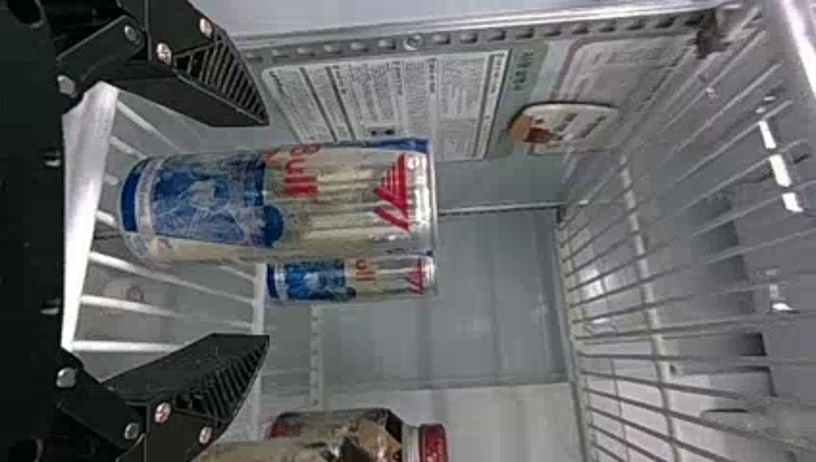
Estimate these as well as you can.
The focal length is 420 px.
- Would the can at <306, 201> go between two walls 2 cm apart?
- No.
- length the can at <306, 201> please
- 13.2 cm.
